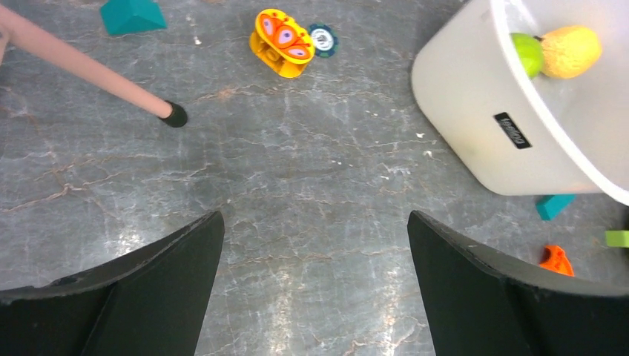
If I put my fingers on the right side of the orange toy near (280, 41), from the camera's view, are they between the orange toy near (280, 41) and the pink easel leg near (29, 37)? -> No.
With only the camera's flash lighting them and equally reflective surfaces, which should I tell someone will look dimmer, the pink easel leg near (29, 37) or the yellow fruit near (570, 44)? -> The yellow fruit.
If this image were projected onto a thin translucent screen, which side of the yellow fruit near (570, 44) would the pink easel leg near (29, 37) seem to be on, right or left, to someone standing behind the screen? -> Right.
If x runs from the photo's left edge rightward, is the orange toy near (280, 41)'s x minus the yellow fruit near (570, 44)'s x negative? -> Yes.
